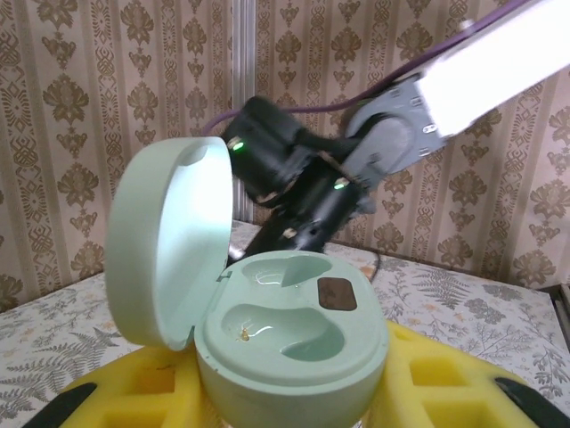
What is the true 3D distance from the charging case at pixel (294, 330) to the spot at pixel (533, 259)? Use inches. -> 29.7in
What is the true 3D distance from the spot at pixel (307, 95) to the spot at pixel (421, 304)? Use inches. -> 20.4in
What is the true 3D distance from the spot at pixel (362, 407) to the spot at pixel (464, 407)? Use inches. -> 0.7in
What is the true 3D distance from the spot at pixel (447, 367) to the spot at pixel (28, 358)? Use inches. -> 19.7in
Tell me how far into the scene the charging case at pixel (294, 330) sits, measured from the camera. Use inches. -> 2.8in
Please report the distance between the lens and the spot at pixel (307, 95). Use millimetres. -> 808mm
